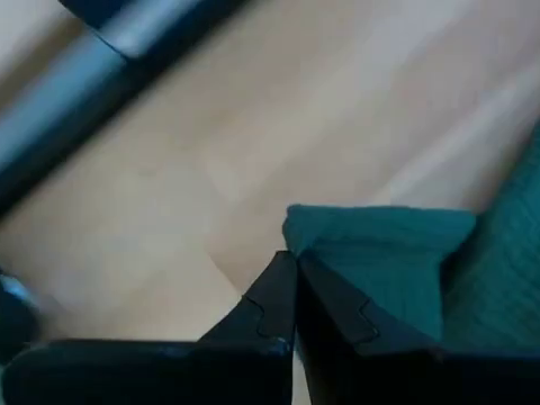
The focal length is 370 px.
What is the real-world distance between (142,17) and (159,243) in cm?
12.5

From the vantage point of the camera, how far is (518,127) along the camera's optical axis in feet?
0.65

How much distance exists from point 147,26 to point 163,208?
103 mm

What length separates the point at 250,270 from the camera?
0.20 meters

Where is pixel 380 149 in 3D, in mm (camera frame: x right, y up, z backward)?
(61, 30, -207)

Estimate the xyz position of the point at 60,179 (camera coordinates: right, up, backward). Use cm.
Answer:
(-14.0, 1.5, -23.5)

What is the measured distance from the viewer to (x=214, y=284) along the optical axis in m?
0.20

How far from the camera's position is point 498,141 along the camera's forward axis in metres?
0.20

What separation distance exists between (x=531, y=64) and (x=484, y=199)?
0.269 ft

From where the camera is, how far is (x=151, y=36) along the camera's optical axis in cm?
20.8

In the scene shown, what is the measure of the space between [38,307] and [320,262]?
20.2cm

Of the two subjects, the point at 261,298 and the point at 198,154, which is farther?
the point at 198,154

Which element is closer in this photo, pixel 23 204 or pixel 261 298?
pixel 261 298

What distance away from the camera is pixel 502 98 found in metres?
0.20

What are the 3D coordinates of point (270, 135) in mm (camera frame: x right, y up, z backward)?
(0, 40, -219)

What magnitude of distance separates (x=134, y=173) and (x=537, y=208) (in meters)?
0.22

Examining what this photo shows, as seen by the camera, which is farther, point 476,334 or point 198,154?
point 198,154

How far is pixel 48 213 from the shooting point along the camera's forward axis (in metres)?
0.23

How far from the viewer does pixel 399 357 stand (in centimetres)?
4.3

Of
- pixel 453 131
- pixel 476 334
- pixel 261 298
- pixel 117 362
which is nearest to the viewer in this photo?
pixel 117 362

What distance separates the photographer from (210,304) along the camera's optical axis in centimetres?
19.9

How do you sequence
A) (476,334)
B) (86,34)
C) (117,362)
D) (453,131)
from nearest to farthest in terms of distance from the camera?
(117,362), (476,334), (453,131), (86,34)

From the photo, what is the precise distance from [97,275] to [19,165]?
0.302ft
